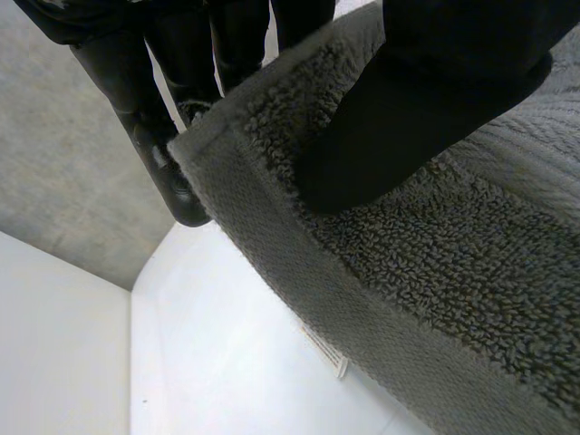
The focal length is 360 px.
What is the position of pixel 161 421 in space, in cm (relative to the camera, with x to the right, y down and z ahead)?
(-11.2, 17.5, 30.6)

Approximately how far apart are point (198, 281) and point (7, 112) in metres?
0.387

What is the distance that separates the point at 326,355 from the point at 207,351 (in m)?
0.143

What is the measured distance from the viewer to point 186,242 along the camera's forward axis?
521 mm

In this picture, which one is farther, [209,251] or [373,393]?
[209,251]

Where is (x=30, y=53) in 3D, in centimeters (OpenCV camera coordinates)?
(-36.7, -23.5, 49.6)

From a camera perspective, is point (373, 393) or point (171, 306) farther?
point (171, 306)

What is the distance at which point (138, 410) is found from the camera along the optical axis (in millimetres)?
357

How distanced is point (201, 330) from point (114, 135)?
1.267 ft

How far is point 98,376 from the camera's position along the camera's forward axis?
1.283ft

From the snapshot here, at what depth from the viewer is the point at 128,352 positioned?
463 mm

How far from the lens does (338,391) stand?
186 millimetres

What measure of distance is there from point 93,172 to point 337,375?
53.4 cm

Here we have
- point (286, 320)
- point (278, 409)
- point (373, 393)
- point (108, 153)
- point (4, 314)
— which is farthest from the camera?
point (108, 153)

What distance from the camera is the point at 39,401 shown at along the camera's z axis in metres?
0.319

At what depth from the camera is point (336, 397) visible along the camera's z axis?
0.185 metres

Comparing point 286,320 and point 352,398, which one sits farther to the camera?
point 286,320

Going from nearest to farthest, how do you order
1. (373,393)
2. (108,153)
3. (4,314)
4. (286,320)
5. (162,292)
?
(373,393) < (286,320) < (4,314) < (162,292) < (108,153)

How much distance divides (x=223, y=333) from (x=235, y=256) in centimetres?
8.8

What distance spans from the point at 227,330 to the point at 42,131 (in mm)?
450

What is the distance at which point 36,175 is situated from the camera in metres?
0.539

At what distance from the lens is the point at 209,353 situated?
30.3cm

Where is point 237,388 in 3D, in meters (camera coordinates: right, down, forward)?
(-0.037, 0.118, 0.249)
